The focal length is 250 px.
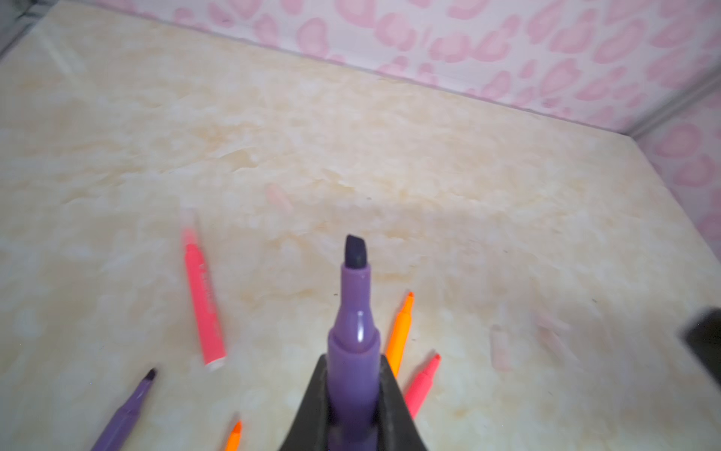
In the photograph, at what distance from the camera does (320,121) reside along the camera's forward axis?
1.200 ft

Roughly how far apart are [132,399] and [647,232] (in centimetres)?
74.2

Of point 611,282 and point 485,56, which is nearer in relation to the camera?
point 611,282

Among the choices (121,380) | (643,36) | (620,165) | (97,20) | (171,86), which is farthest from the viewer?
(620,165)

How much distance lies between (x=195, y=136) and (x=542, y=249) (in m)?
0.48

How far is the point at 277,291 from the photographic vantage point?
24.8cm

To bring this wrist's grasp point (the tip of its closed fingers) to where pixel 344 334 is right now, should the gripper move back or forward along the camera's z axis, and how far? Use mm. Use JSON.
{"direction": "back", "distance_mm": 29}

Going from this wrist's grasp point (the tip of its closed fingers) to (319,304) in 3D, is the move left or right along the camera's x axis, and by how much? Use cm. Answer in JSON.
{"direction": "left", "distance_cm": 3.1}

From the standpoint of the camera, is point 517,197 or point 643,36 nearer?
point 517,197

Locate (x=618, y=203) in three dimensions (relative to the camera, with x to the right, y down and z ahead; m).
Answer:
(0.494, -0.037, 0.464)

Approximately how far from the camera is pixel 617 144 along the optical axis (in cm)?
57.0

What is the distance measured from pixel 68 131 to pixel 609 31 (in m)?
0.81

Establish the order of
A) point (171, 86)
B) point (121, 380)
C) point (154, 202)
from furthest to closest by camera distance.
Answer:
point (171, 86) > point (154, 202) > point (121, 380)

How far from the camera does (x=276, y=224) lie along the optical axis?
0.914 feet

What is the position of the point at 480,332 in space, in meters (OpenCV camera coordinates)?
(0.145, 0.112, 0.282)

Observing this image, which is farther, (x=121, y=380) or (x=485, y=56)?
(x=485, y=56)

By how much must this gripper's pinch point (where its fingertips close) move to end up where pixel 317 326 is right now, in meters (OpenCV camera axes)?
(-0.031, 0.040, 0.149)

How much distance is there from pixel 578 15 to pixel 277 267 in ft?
2.01

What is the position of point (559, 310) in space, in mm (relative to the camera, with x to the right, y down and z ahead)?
(268, 102, 323)

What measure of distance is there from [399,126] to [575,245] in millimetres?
319

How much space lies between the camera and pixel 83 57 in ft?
1.03

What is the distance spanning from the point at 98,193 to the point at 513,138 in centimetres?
60.9

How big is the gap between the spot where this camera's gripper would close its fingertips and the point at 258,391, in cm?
15.9

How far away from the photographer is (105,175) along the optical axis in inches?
10.09

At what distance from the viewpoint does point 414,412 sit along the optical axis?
0.22 meters

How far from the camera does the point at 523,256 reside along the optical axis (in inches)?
13.72

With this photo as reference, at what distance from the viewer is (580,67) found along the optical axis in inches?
19.65
